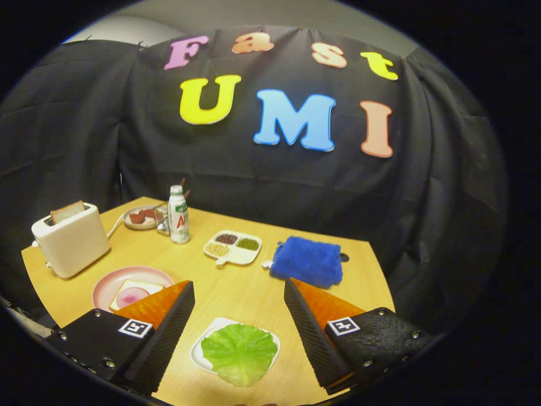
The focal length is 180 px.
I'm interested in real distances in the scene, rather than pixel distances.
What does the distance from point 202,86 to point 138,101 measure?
0.386 m

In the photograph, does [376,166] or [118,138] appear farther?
[118,138]

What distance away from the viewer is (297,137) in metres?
0.605

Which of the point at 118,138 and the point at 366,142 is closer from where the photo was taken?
the point at 366,142

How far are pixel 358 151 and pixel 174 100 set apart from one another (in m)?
0.783

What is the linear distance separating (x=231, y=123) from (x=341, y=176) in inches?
17.98

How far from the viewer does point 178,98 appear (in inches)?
23.85

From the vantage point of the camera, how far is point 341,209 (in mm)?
649

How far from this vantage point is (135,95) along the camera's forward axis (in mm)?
580

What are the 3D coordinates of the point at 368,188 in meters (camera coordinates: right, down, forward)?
(0.362, -0.065, 0.607)

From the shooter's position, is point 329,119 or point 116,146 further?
point 116,146

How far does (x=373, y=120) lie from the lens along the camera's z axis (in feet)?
1.761

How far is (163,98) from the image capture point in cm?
60.4

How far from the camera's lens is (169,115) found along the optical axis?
2.138 ft

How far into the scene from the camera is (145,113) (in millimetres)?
653

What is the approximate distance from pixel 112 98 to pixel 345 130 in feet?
3.918

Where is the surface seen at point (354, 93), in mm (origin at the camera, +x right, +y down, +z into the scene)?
(332, -458, 509)

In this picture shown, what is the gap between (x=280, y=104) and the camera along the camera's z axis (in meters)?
0.577

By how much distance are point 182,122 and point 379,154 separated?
2.612ft

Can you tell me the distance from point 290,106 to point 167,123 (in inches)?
21.30

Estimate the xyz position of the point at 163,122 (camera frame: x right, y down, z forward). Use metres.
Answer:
(-0.472, -0.440, 0.668)
